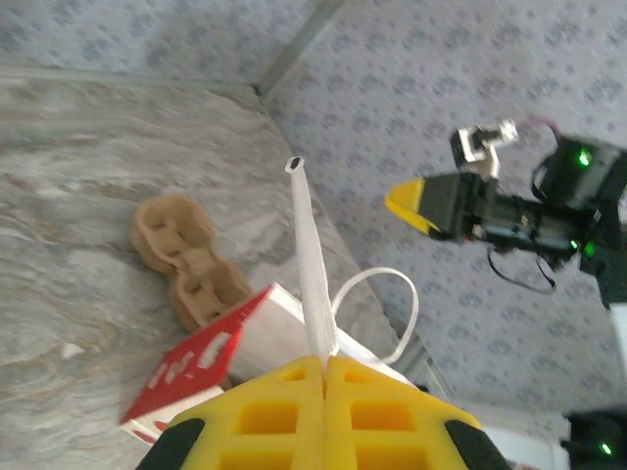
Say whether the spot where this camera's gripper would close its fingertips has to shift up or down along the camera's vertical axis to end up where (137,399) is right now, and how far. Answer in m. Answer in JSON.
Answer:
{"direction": "down", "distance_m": 0.164}

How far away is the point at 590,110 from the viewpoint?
2.082 ft

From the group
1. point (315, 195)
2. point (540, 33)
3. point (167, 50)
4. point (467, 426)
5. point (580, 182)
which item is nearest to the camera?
point (467, 426)

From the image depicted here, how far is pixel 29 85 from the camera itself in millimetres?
575

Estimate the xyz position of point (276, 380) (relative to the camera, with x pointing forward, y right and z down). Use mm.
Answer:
(77, -8, 29)

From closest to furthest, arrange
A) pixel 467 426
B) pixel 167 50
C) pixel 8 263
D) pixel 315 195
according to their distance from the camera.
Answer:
pixel 467 426, pixel 8 263, pixel 167 50, pixel 315 195

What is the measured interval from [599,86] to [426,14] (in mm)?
336

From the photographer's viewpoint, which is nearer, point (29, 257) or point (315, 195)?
point (29, 257)

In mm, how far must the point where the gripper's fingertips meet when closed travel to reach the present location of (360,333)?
729

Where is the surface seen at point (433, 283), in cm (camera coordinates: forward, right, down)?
(87.2, 26.1, 10.9)

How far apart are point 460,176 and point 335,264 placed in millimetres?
497

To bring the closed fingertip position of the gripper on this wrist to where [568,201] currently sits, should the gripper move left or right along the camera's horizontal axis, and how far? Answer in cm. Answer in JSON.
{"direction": "right", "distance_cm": 24.5}

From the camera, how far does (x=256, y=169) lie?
82.3 centimetres

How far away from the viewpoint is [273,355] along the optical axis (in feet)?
1.488

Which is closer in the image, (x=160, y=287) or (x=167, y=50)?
(x=160, y=287)

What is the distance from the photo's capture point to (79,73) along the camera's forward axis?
2.117ft

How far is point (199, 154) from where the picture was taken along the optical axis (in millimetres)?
735

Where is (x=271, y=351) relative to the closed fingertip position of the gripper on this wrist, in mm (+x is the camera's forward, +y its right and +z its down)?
(355, -55, 100)

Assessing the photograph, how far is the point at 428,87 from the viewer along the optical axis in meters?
0.778

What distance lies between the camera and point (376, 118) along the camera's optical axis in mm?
861

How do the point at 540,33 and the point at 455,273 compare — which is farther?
the point at 455,273

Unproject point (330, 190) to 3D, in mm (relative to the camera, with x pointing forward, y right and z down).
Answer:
(978, 31, -114)

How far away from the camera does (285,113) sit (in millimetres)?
1002

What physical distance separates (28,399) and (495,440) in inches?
21.76

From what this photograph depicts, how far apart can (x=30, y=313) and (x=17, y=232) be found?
0.107 metres

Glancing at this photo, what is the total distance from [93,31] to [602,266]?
2.520ft

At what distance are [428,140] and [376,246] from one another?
0.277 metres
